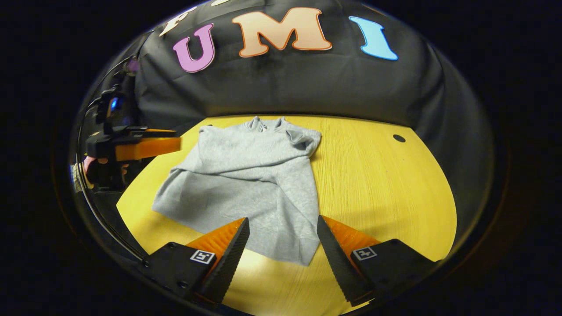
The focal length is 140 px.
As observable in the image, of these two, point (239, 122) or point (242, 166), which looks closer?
point (242, 166)

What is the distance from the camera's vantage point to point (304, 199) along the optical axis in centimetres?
22.3

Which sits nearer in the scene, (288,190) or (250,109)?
(288,190)

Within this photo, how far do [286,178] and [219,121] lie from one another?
53.1 centimetres

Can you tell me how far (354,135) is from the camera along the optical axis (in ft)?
1.317

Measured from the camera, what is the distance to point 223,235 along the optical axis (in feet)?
0.322

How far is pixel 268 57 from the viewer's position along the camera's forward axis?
397 millimetres

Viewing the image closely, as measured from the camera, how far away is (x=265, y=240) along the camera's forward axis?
18.1 cm

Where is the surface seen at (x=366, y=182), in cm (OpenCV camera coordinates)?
(17.6, 4.7, 24.9)

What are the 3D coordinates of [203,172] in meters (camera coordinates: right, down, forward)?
(-0.183, 0.028, 0.296)

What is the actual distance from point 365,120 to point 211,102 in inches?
28.38

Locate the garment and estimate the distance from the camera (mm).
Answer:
(257,181), 274 mm

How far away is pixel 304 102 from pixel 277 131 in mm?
202

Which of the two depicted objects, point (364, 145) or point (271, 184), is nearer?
point (271, 184)

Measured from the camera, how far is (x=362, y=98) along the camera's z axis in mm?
442

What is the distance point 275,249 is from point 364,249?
0.472ft

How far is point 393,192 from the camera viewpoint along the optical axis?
0.218 m

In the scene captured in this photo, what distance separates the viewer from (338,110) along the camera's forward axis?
506 mm
